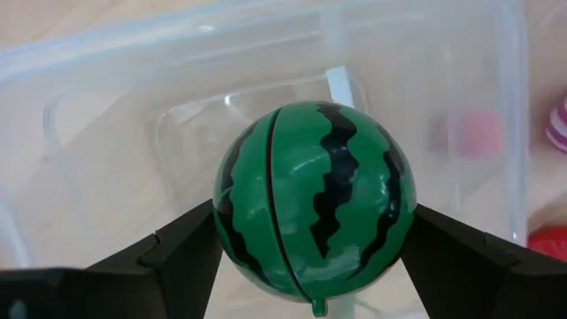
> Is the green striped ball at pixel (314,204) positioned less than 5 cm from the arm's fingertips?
yes
